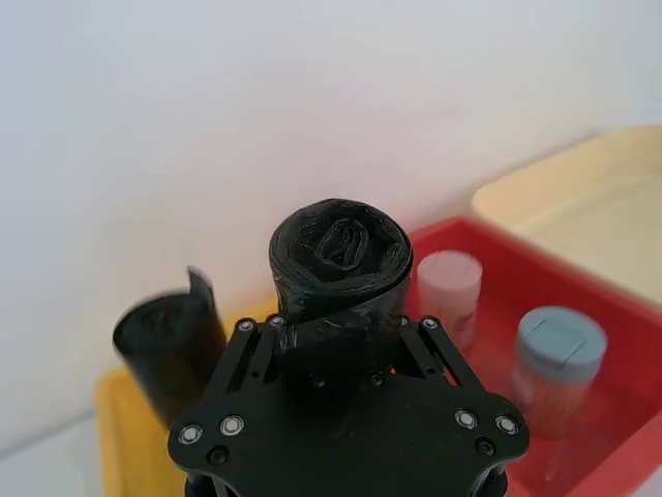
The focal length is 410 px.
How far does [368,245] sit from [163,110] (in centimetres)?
22.3

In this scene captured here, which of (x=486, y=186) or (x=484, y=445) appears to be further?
(x=486, y=186)

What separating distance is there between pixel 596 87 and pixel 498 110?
18.0cm

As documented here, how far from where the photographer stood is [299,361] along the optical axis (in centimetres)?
12.6

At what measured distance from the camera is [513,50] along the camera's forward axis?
418 millimetres

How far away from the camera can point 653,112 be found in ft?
2.018

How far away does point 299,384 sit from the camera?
12.3 centimetres

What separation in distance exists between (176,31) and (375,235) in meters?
0.226

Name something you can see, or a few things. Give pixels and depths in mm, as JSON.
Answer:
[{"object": "garbage bag", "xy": [340, 259], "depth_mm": 129}, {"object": "red bin", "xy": [559, 267], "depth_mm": 355}]

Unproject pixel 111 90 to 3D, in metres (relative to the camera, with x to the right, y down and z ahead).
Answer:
(-0.143, -0.104, 0.264)

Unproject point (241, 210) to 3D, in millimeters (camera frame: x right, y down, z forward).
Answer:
(-76, -34, 350)

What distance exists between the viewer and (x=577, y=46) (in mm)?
464

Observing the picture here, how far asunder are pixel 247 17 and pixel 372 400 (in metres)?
0.275

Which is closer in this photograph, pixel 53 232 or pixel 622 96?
pixel 53 232

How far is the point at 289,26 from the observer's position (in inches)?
11.81

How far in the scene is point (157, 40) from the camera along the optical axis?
0.867ft

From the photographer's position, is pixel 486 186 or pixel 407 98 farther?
pixel 486 186

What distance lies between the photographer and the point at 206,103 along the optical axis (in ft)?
0.974
